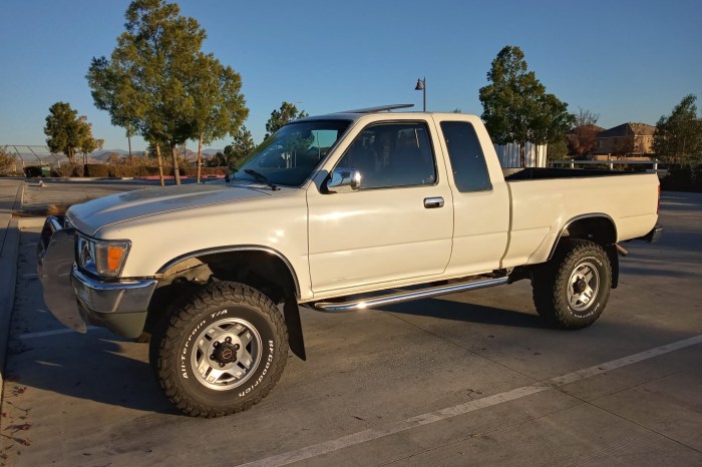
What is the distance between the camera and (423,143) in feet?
15.2

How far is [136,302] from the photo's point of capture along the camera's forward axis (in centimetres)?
346

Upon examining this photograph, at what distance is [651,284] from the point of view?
24.1ft

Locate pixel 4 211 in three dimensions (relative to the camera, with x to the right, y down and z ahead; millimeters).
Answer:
(-9434, -587, 14977)

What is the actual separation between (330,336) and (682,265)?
6092 mm

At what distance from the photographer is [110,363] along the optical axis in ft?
15.6

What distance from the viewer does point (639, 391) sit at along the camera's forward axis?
13.3 feet

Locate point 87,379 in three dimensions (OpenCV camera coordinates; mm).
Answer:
(-2116, 1173, 4422)

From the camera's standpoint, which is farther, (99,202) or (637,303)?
(637,303)

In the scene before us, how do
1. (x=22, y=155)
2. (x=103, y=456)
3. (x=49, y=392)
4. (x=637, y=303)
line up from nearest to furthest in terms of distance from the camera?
(x=103, y=456), (x=49, y=392), (x=637, y=303), (x=22, y=155)

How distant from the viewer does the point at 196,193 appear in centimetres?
420

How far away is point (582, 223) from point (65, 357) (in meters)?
5.11

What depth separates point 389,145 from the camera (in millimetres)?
4508

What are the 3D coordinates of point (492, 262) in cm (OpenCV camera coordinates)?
(128, 26, 496)

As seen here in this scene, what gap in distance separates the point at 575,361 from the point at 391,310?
2.15 meters

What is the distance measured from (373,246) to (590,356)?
2.21m

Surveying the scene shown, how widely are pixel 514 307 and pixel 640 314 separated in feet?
4.29

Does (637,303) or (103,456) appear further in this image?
(637,303)

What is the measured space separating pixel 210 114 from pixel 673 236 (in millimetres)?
14335

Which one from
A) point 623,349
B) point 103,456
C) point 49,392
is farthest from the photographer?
point 623,349

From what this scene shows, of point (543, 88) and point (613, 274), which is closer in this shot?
point (613, 274)

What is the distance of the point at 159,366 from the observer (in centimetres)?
353

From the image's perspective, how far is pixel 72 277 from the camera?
146 inches
